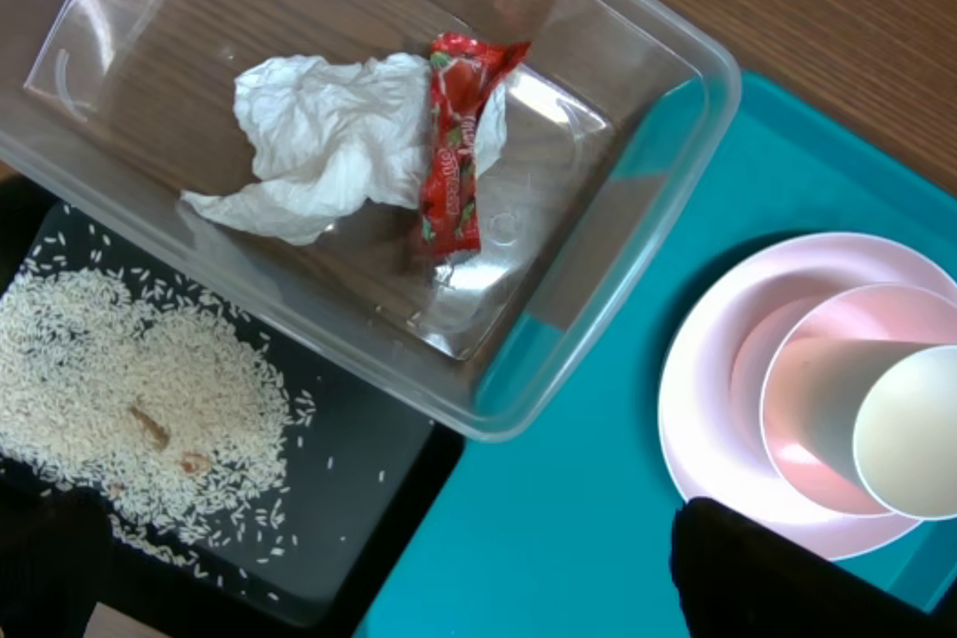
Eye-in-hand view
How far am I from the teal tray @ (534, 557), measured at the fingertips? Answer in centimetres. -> ~29.4 cm
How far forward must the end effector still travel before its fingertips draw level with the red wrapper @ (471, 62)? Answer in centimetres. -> ~25.4 cm
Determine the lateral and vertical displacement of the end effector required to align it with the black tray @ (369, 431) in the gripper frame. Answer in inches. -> 0.6 in to the left; 5.5 in down
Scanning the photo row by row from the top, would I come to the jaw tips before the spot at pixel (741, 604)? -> yes
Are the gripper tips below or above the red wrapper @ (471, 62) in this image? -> below
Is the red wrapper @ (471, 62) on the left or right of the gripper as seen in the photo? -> right
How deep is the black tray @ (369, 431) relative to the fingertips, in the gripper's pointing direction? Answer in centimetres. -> ~20.6 cm
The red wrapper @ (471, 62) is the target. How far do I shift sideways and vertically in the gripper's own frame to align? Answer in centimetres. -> 3.9 cm to the right; 5.5 cm up
